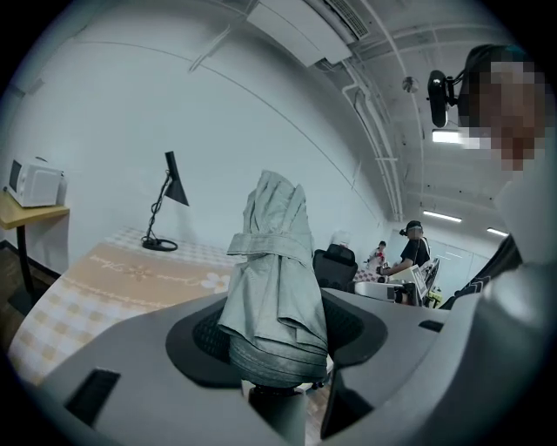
Is the camera closer to the folded grey-green umbrella seen at 274,261 than to the point at 367,145? Yes or no?

yes

How far away from the viewer does the point at 352,277 sit? (Unit: feet) Digits only.

3.6

Any idea how far the point at 337,161 is from the folded grey-green umbrella seen at 274,261? (Unit: feet) Digits only.

6.0

The point at 333,118 farther than the point at 268,298 by? (Unit: feet) Digits only.

4.2

